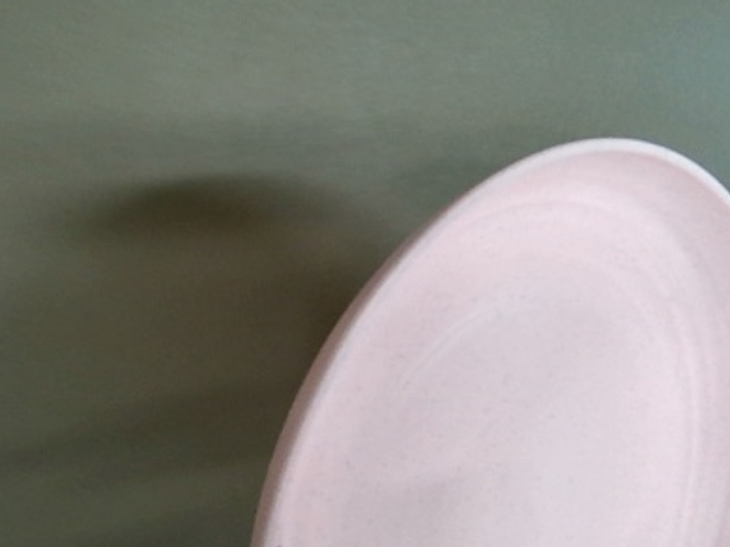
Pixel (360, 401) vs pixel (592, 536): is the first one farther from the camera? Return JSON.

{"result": false}

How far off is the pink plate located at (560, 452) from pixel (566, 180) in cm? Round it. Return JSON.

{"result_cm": 8}

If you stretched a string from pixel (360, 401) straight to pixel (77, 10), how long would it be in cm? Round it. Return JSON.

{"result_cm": 13}

